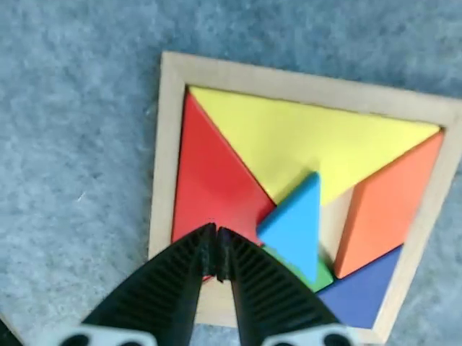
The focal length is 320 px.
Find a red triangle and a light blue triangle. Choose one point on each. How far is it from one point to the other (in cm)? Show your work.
Red triangle: at (209, 181), depth ≈ 13.2 cm
Light blue triangle: at (296, 224), depth ≈ 13.4 cm
Offset across the image ≈ 4.0 cm
Depth offset = 13.4 - 13.2 = 0.2 cm
Distance = √(offset across the image² + depth offset²) = √(4.0² + 0.2²) = 4.0 cm
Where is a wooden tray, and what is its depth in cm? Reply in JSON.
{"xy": [167, 144], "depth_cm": 12.7}
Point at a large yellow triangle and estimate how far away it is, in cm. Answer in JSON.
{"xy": [303, 138], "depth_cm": 12.6}
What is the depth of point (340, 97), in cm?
12.1
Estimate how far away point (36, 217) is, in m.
0.15
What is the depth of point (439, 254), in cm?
15.4
